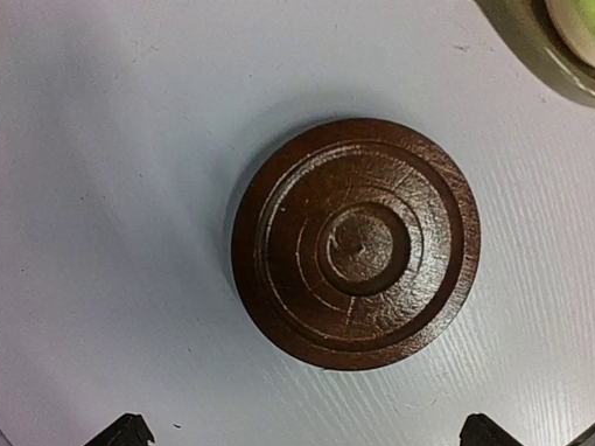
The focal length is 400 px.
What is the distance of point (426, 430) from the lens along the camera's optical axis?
189 millimetres

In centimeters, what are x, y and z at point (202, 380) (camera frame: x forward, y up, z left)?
(17.3, -7.3, 4.5)

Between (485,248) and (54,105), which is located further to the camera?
(485,248)

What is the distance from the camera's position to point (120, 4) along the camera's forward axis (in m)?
0.146

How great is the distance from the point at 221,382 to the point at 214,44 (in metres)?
0.150

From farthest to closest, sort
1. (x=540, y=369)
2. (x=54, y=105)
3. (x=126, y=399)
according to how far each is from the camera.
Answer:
1. (x=540, y=369)
2. (x=126, y=399)
3. (x=54, y=105)

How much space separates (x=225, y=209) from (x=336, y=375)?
0.304 ft

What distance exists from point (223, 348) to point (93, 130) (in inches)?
4.43

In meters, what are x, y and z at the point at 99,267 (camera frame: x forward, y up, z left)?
(0.161, -0.019, 0.088)

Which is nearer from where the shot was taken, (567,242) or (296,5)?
(296,5)

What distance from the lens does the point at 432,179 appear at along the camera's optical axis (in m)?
0.162

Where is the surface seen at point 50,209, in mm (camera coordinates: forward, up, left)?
(156, 7, 111)

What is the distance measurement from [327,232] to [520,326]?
0.122 metres

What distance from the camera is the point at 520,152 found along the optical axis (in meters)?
0.172

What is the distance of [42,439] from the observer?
0.170m

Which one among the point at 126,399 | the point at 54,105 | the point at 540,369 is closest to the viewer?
the point at 54,105

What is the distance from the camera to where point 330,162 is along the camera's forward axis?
156 millimetres

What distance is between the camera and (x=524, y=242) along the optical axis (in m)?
0.178

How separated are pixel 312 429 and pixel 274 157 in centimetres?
13.3

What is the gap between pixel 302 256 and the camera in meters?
0.160

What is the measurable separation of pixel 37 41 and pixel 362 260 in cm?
18.0

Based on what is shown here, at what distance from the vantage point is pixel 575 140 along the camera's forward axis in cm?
17.4
